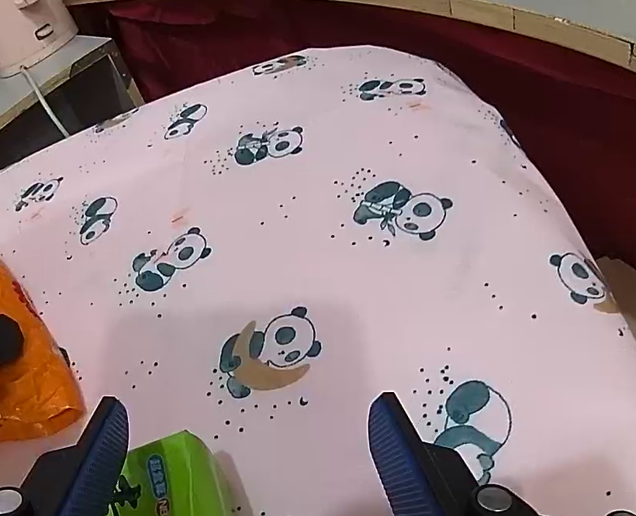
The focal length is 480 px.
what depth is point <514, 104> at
325 millimetres

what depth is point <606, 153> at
316 millimetres

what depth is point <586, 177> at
359 millimetres

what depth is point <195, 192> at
221 millimetres

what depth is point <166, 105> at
290 millimetres

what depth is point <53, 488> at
72 millimetres

